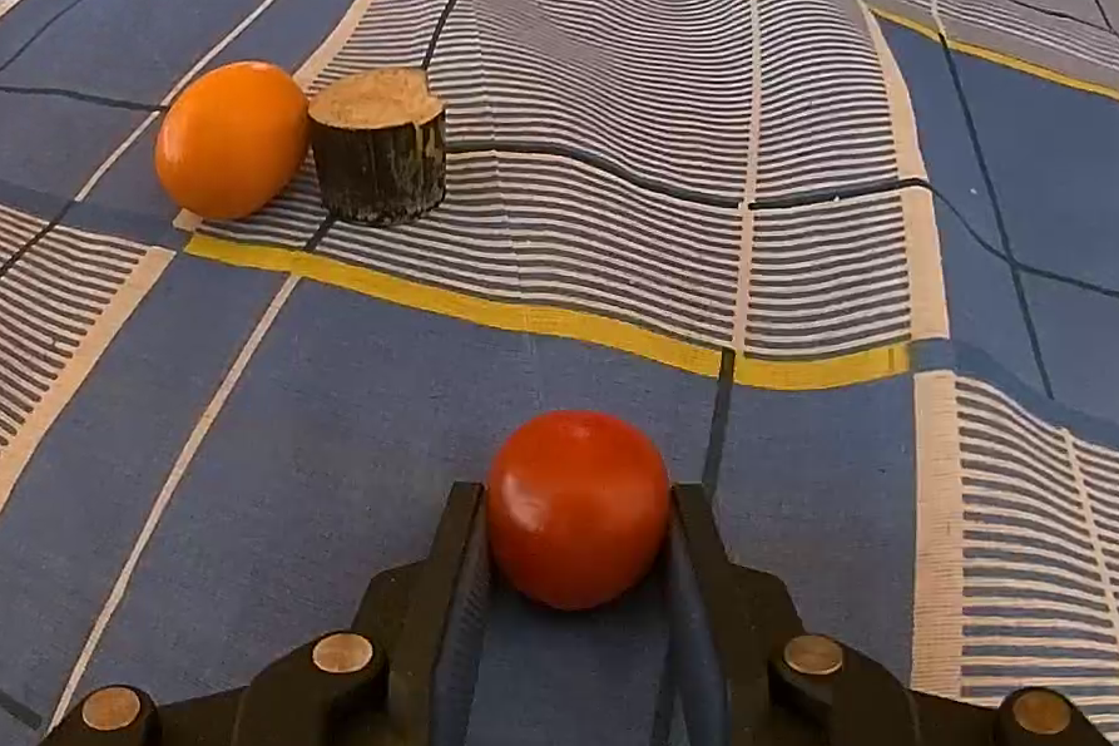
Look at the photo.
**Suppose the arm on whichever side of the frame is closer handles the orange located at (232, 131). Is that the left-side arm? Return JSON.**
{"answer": "yes"}

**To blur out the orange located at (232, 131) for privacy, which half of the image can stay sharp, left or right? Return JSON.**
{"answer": "right"}

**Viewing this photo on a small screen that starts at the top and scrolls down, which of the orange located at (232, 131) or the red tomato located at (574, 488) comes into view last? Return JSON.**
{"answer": "the red tomato"}

